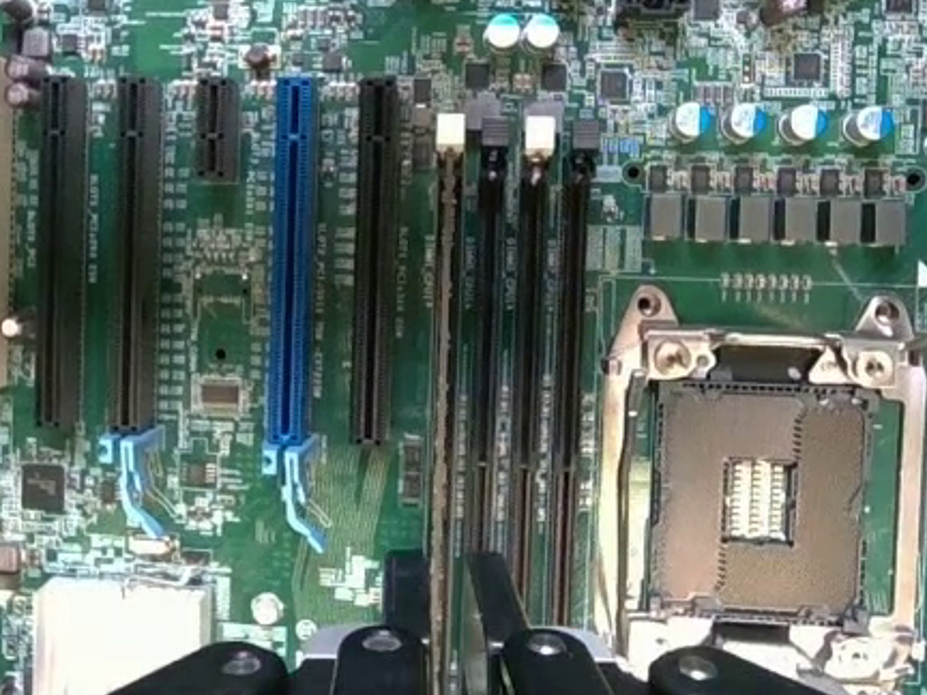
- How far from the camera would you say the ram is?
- 21.1 centimeters.
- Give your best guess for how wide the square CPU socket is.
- 4.9 centimeters.
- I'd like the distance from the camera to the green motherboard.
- 22.0 centimeters.
